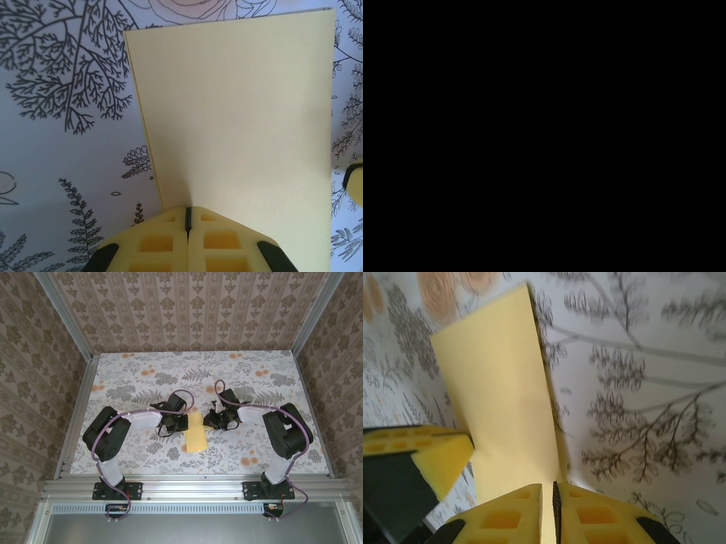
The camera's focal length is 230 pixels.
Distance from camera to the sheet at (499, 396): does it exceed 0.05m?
yep
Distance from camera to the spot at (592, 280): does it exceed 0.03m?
yep
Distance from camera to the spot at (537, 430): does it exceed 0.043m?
yep
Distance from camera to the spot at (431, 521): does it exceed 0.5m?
nope
